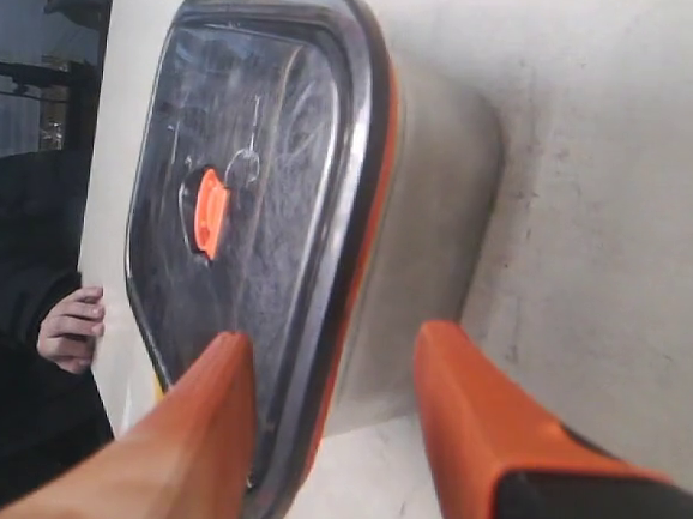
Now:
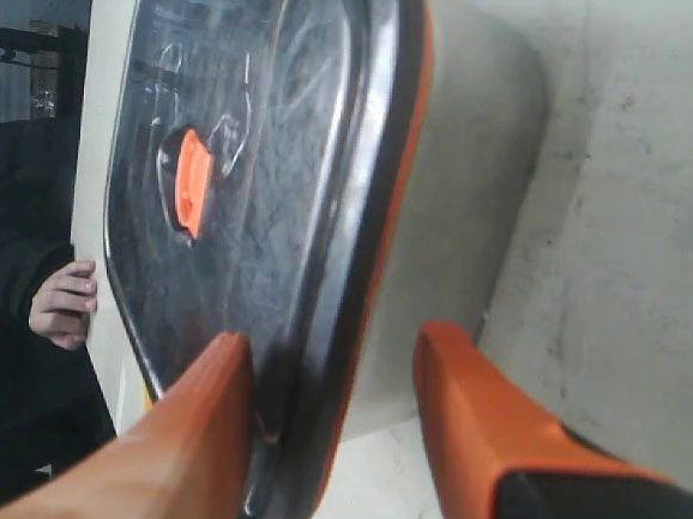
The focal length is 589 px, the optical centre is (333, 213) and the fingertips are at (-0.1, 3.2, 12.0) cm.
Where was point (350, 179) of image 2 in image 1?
[337, 209]
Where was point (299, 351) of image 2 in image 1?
[295, 345]
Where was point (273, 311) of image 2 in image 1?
[276, 314]
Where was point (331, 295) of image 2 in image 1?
[320, 299]
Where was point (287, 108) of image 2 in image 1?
[290, 156]
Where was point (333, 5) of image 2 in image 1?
[327, 80]
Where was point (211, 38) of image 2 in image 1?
[229, 96]
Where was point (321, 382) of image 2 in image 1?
[309, 376]
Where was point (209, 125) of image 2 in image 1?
[226, 166]
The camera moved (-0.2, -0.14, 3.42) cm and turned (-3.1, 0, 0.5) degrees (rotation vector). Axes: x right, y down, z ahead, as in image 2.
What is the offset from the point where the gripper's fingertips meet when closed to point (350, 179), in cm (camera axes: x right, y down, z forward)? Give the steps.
Same point in image 1: (337, 209)
Lens distortion: small
Corrected for the turn = (337, 209) rotated by (3.1, 0, -0.5) degrees = (337, 177)
Parallax in x = 337 - 350 = -13 px
Pixels from centre = 337 - 333 = 4 px
Depth = (focal length · move right - pixels from centre · move ahead) / parallax = (589 · (-0.2) - 4 · 3.42) / (-13) = (-117.8 - 13.68) / (-13) = -131.48 / (-13) = 10.1 cm
Right of the camera = (x - centre x) · depth / focal length = (350 - 333) · 10.1 / 589 = 0.3 cm
Down from the camera = (y - centre y) · depth / focal length = (179 - 213) · 10.1 / 589 = -0.6 cm
Offset = (right, down, depth) - fingertips = (0.3, -0.6, 10.1) - (-0.1, 3.2, 12.0) = (0.4, -3.8, -1.9) cm
Would the fingertips close on that exact spot? no
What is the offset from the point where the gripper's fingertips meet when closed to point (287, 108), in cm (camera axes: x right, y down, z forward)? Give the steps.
Same point in image 1: (290, 156)
Lens distortion: small
Corrected for the turn = (290, 156) rotated by (3.1, 0, -0.5) degrees = (289, 124)
Parallax in y = 124 - 108 = 16 px
Pixels from centre = 124 - 213 = -89 px
Depth = (focal length · move down - pixels from centre · move ahead) / parallax = (589 · (-0.14) - (-89) · 3.42) / 16 = (-82.46 - (-304.38)) / 16 = 221.92 / 16 = 13.9 cm
Right of the camera = (x - centre x) · depth / focal length = (287 - 333) · 13.9 / 589 = -1.1 cm
Down from the camera = (y - centre y) · depth / focal length = (108 - 213) · 13.9 / 589 = -2.5 cm
Offset = (right, down, depth) - fingertips = (-1.1, -2.5, 13.9) - (-0.1, 3.2, 12.0) = (-1.0, -5.7, 1.9) cm
Would the fingertips close on that exact spot? no
